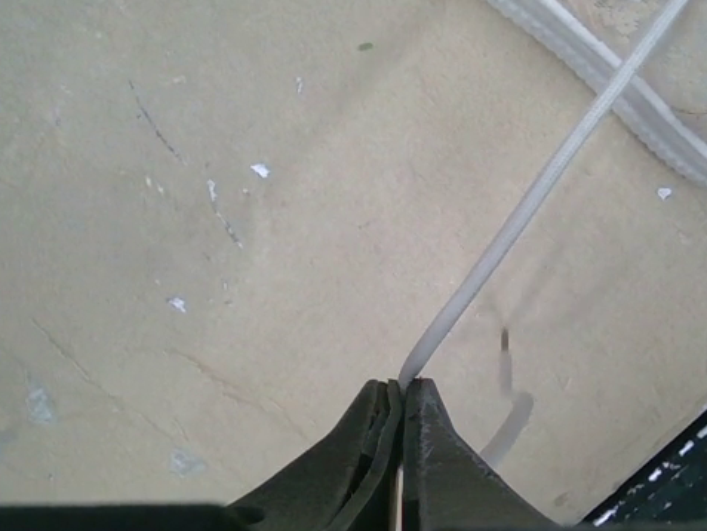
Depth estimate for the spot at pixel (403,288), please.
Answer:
~27.5 cm.
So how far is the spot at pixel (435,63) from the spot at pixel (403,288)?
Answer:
~9.3 cm.
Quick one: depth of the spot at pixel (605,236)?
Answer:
~25.9 cm.
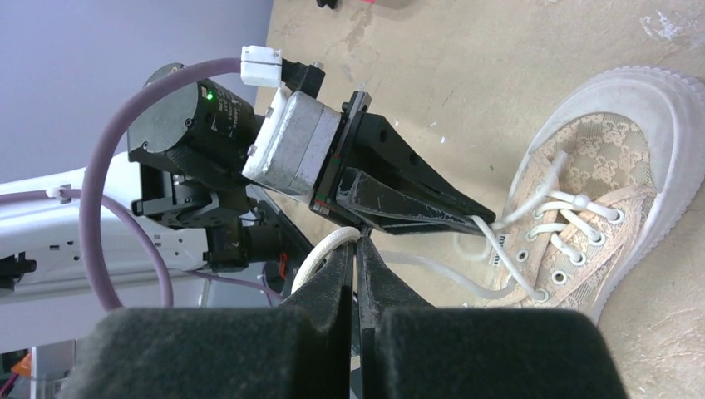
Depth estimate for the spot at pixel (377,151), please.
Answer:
~21.1 cm.
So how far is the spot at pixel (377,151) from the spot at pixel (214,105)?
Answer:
~9.9 cm.
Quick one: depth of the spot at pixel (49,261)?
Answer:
~37.5 cm.
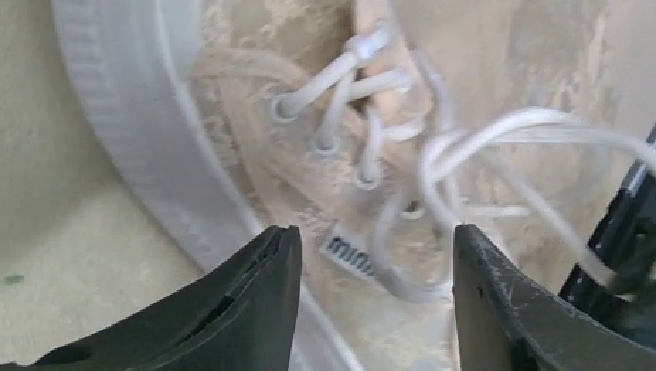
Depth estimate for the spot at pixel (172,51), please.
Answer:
~15.7 cm.
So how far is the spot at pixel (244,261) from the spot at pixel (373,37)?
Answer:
~9.5 cm.
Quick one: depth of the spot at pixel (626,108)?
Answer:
~43.2 cm.
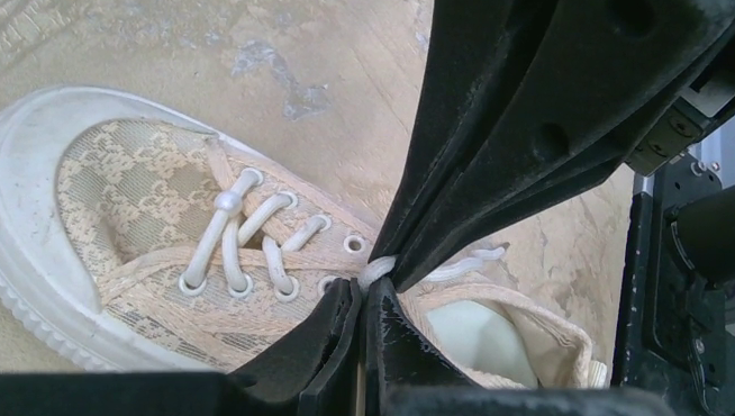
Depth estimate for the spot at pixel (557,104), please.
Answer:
~8.5 cm.
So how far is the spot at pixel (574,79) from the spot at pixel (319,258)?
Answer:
~11.3 cm.
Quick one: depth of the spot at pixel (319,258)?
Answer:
~17.1 cm.
